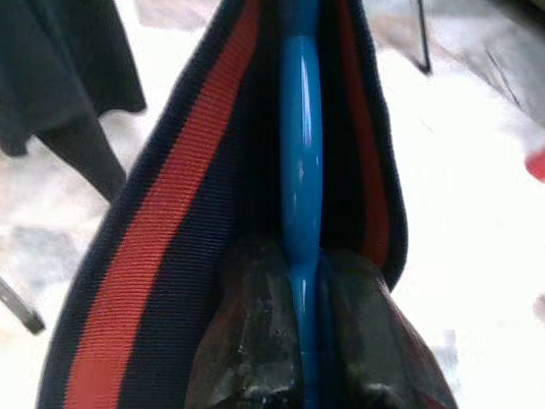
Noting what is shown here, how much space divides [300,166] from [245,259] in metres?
0.022

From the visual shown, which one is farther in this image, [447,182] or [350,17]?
[447,182]

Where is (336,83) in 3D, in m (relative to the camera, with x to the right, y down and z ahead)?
(0.014, -0.026, 0.092)

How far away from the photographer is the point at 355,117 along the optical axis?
92 mm

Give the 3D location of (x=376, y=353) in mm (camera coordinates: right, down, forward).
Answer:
(15, 22, 61)

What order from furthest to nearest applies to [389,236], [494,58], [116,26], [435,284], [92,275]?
[494,58], [435,284], [116,26], [389,236], [92,275]

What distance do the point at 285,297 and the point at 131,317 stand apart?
0.035 metres

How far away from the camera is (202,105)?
8.1 centimetres

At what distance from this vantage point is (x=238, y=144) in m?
0.090

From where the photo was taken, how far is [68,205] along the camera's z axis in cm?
85.4

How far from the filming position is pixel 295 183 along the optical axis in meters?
0.085

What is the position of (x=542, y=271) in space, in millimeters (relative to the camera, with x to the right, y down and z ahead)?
(563, 139, 868)

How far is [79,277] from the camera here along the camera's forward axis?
0.254 feet

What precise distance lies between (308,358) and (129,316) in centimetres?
3.7

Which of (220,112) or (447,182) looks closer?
(220,112)

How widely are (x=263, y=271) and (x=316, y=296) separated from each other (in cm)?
1.6

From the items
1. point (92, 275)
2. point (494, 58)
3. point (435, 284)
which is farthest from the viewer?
point (494, 58)

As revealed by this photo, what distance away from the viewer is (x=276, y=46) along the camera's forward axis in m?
0.089

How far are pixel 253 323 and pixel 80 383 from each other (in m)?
0.045

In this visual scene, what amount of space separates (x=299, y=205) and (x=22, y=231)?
2.946ft

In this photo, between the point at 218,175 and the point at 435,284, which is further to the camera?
the point at 435,284

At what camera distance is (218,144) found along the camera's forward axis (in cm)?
8.6

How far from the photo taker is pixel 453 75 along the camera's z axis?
1135 mm
